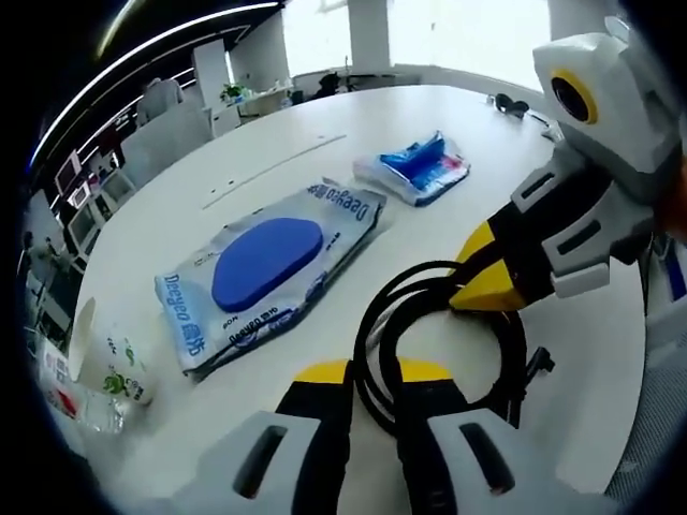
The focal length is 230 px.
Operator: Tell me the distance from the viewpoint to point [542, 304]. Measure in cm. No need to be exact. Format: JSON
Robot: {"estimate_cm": 14}
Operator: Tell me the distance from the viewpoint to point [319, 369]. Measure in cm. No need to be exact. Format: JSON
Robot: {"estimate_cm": 9}
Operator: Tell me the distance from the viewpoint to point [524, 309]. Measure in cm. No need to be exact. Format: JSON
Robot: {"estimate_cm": 14}
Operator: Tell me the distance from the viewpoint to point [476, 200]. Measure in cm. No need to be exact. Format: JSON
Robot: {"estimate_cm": 23}
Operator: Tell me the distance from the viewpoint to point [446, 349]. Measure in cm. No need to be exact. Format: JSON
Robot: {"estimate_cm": 13}
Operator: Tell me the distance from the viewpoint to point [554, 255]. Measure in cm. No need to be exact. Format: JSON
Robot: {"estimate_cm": 8}
